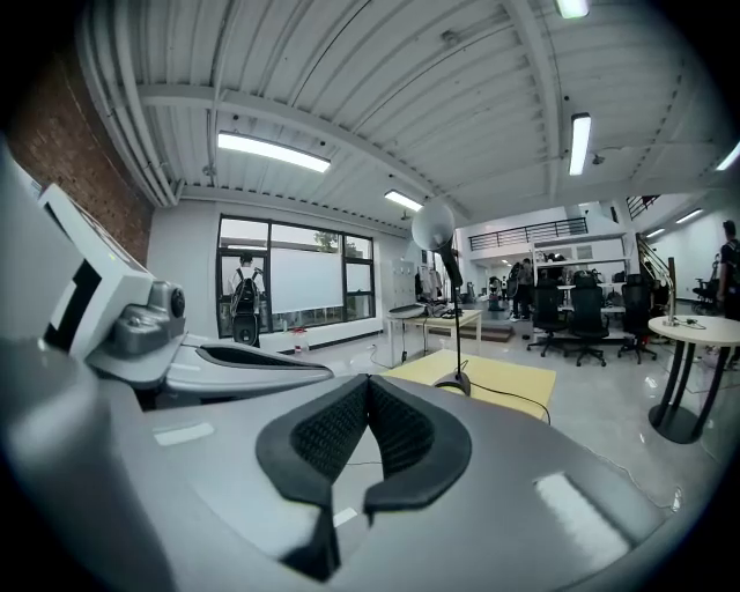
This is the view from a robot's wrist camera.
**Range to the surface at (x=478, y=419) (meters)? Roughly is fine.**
0.05 metres

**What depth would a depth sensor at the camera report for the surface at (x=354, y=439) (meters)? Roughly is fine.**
0.08 metres

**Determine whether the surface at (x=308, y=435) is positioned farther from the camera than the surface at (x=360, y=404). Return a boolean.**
false

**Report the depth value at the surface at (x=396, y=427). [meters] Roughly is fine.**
0.08 metres

